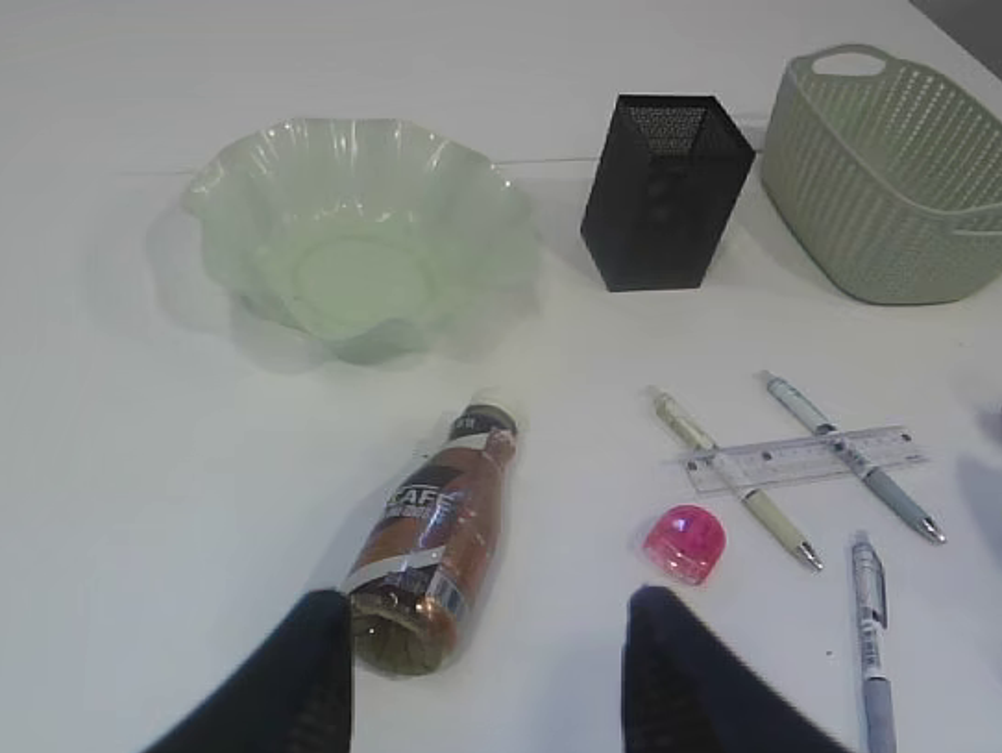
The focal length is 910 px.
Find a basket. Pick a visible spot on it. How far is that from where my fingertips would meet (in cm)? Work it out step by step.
Where the fingertips would meet: pixel (490, 653), depth ≈ 12.0 cm
Basket: pixel (912, 148), depth ≈ 76.2 cm
Ahead = object depth - fingertip depth = 76.2 - 12.0 = 64.2 cm
Right of the fingertips ≈ 36.2 cm
Down from the fingertips ≈ -25.2 cm
Total distance = √(ahead² + right² + down²) = √(64.2² + 36.2² + (-25.2)²) = 77.9 cm
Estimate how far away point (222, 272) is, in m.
0.534
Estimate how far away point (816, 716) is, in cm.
44.3
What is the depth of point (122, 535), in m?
0.452
